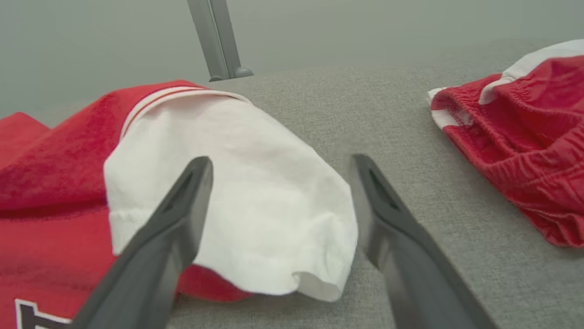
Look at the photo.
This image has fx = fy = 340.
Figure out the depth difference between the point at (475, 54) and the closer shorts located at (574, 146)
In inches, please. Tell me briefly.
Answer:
Looks like 8.0 inches.
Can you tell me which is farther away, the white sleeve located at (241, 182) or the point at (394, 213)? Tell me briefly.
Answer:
I think the white sleeve located at (241, 182).
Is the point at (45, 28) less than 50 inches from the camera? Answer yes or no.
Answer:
Yes.
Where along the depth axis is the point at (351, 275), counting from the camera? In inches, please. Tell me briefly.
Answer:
Roughly 7.3 inches from the viewpoint.
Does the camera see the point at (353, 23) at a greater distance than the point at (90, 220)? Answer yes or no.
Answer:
Yes.
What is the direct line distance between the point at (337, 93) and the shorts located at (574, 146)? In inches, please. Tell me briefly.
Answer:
Estimated: 7.7 inches.
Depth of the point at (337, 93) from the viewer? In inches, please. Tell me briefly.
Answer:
Looks like 13.1 inches.
